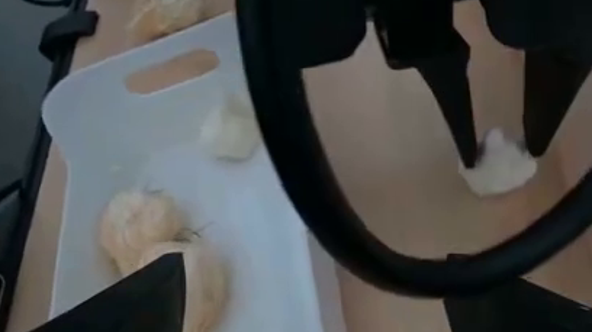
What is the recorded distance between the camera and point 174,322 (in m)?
0.093

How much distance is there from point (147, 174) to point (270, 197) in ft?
0.287

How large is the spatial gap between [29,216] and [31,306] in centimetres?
6.9

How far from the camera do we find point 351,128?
11.14 inches

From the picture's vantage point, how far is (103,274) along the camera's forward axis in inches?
9.83

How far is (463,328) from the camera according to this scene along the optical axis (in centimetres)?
9.7

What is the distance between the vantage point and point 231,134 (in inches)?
10.55

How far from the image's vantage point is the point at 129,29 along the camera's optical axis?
399mm

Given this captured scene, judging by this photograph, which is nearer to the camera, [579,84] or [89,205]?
[579,84]

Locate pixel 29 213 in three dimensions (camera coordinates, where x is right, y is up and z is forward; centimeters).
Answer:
(-19.1, -3.4, 32.8)

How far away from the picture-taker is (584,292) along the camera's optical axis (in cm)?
20.4

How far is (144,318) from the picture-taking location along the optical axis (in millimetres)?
78

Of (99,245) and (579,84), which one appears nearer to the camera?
(579,84)

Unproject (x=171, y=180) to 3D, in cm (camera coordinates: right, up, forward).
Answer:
(-7.9, -0.9, 29.6)

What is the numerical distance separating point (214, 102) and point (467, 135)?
138 millimetres

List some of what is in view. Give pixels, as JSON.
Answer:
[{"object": "cable", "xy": [285, 147]}]

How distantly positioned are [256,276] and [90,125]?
0.414 ft
